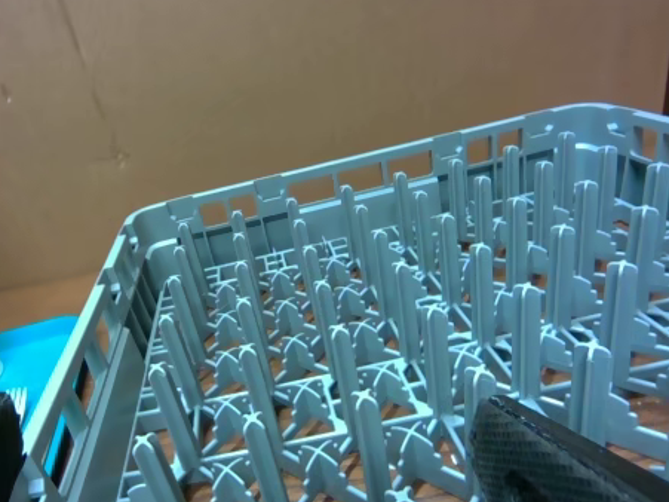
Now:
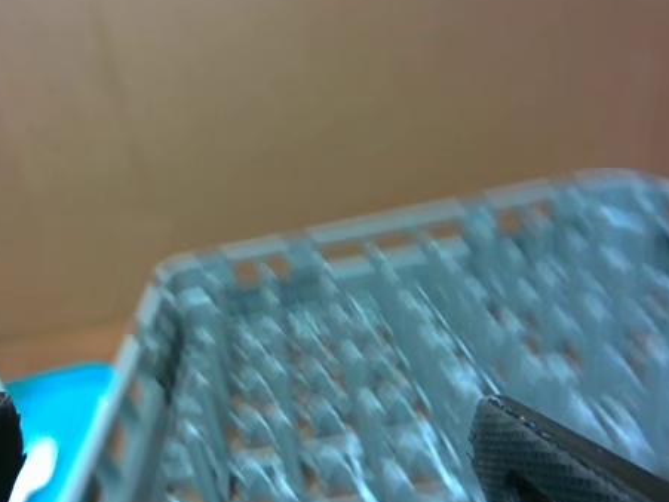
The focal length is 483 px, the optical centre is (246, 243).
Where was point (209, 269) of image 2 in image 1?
[174, 209]
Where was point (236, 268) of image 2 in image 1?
[201, 207]
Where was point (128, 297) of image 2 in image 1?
[92, 244]
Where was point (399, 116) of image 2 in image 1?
[366, 41]
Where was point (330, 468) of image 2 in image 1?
[300, 401]
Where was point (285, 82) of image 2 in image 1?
[244, 6]
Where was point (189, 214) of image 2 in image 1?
[149, 154]
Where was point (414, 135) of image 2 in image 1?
[381, 62]
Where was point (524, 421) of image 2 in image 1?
on the gripper
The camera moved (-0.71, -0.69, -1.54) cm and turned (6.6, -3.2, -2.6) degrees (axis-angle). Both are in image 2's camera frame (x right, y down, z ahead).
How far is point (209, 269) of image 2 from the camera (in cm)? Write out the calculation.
In image 1: (174, 209)
Lens distortion: small
Without the rotation = (174, 209) rotated by (-6.6, 3.2, 2.6) degrees = (202, 262)
Parallax in x = 202 - 209 = -7 px, too small to triangulate
Depth by eye ≈ 52.6 cm
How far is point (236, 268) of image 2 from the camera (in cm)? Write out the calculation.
In image 1: (201, 207)
Lens distortion: small
Without the rotation = (201, 207) rotated by (-6.6, 3.2, 2.6) degrees = (229, 261)
Parallax in x = 229 - 236 = -7 px, too small to triangulate
Depth by eye ≈ 53.6 cm
